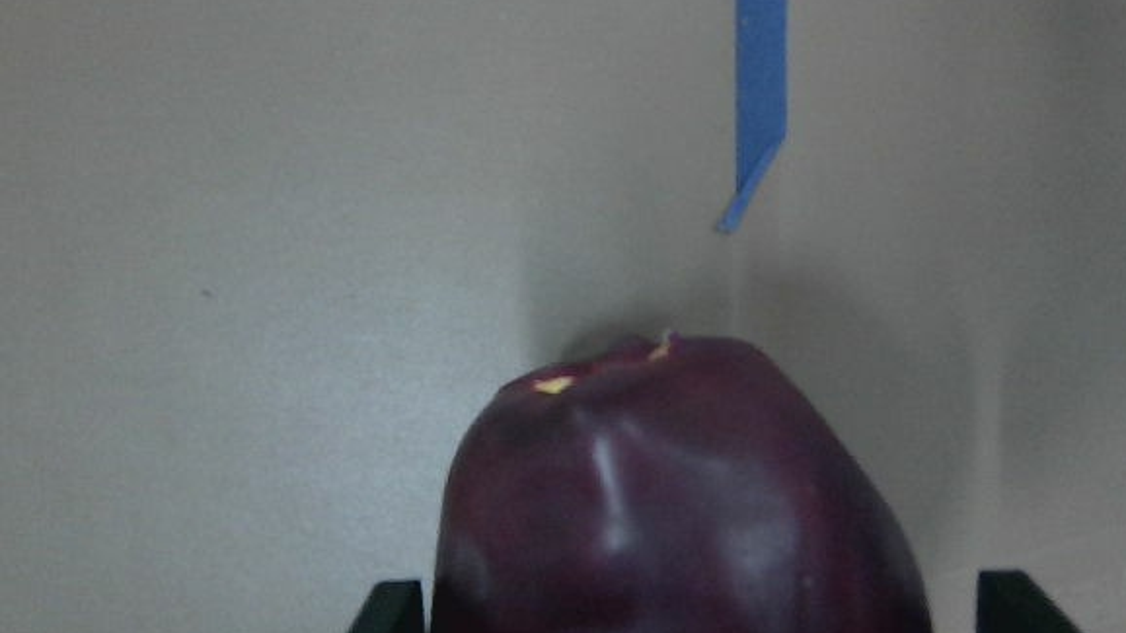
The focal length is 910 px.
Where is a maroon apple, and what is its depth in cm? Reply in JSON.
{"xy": [673, 559], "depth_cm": 13.7}
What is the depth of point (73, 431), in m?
0.192
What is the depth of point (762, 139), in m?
0.177
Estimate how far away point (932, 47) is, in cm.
17.4
